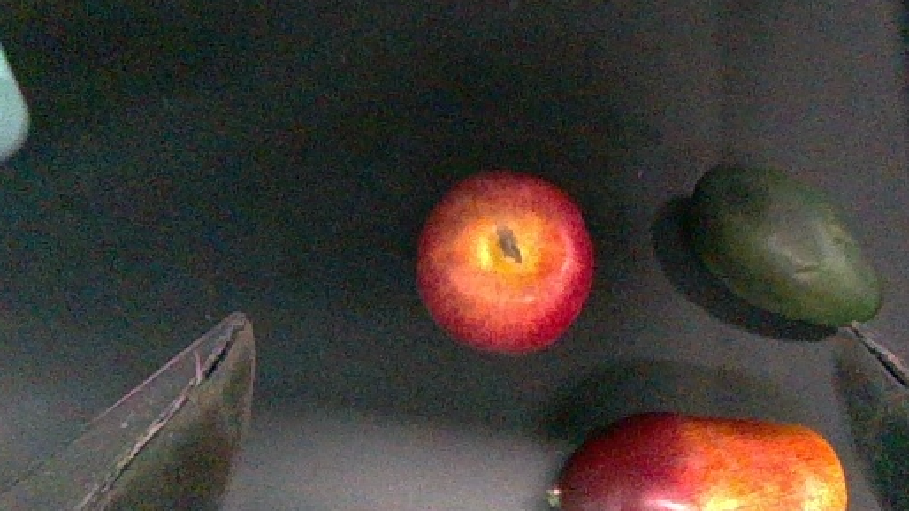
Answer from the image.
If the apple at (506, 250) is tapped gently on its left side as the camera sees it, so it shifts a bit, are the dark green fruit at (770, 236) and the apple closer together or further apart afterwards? Closer together.
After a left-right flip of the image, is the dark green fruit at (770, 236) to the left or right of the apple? Left.
